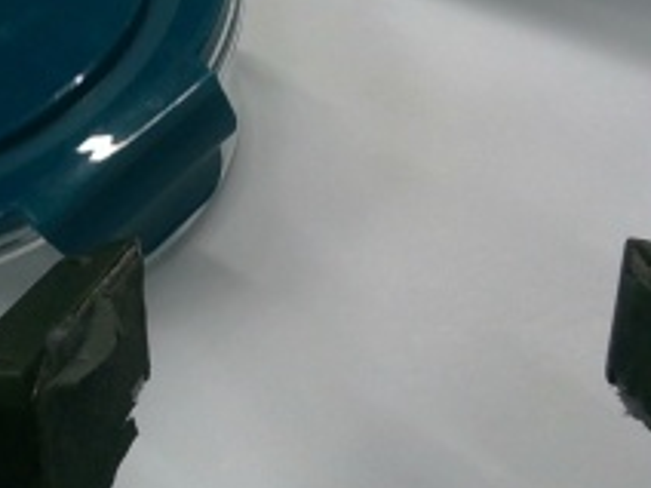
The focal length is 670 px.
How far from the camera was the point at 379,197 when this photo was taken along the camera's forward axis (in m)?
0.20

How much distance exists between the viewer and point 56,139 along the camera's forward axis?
0.466 ft

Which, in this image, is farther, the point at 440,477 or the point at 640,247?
the point at 440,477

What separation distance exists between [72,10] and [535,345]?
144 millimetres

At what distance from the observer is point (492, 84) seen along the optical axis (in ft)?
0.72

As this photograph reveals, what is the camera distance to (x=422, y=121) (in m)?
0.22

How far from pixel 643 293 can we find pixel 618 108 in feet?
0.46

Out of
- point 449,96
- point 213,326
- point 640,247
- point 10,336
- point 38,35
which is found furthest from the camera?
point 449,96

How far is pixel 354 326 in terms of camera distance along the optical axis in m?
0.18

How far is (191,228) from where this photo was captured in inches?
8.22

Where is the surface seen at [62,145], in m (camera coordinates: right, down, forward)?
(-0.056, -0.021, 0.141)

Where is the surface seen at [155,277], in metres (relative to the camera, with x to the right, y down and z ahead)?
(-0.052, 0.010, 0.202)

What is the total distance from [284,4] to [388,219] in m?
0.11

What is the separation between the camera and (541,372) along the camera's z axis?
6.76 inches

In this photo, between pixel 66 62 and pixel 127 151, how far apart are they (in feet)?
0.10

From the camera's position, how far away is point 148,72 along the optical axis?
0.15 metres

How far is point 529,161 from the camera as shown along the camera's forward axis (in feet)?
0.67

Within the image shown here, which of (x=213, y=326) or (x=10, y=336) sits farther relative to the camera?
(x=213, y=326)

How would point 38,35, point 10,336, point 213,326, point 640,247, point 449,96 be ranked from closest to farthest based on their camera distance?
point 10,336 → point 640,247 → point 38,35 → point 213,326 → point 449,96

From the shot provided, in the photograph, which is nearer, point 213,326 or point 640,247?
point 640,247

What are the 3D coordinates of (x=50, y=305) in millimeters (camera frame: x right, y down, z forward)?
(-32, 7, 78)

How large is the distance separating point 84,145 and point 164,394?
0.08 meters

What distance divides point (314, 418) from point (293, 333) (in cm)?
2.5
